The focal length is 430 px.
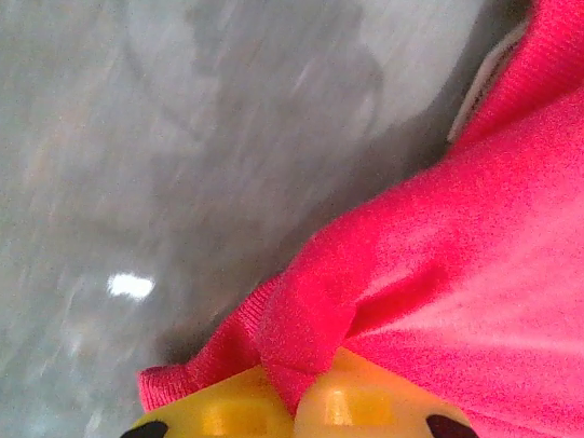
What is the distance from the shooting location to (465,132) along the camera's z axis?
0.078m

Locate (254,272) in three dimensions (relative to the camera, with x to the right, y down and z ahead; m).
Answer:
(-0.008, 0.011, 0.090)

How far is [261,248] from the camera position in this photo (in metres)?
0.088

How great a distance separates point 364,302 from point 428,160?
3.0 centimetres

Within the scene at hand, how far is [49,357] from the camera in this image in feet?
0.316

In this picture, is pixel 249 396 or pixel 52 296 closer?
pixel 249 396

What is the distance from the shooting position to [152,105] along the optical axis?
3.03 inches

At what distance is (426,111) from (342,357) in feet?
0.157

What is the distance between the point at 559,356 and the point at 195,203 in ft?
0.269

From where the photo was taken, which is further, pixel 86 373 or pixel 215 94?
pixel 86 373

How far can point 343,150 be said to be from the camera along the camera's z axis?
8.1cm

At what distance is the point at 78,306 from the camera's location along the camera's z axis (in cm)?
9.2

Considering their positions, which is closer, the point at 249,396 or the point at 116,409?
the point at 249,396

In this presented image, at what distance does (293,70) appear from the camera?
0.076m

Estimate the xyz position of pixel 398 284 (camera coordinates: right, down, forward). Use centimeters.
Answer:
(2.0, 1.2, 7.8)

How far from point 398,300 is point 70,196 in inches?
2.61

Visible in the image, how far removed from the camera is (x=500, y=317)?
0.274 ft

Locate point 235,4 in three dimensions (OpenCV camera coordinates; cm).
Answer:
(-1.0, -3.7, 7.1)

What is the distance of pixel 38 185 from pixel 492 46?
0.089 m

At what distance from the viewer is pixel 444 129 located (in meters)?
0.080

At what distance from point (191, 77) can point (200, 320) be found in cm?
5.1
